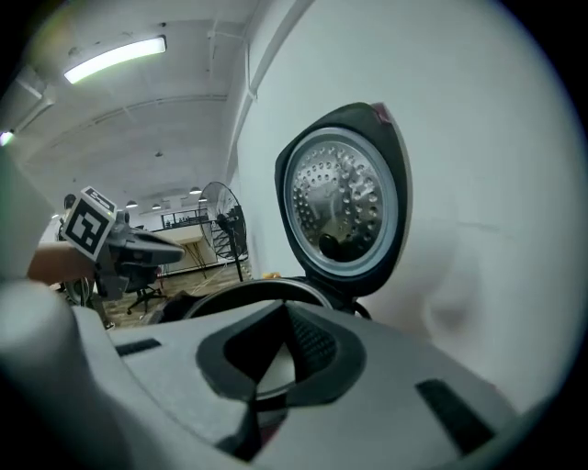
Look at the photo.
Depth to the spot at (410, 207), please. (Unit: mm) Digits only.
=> 104
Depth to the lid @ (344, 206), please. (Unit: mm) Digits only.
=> 184
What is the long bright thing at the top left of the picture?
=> It is a ceiling light.
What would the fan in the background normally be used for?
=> Moving air to cool people or a room.
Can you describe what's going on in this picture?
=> A wide-angle camera looks over a grey and black gripper toward a round pot-like appliance with its cover flipped open beside a white wall. On the left, another gripper-like device with a black-and-white square marker is being held out. Behind them is a large room with ceiling lights, a fan and an office chair.
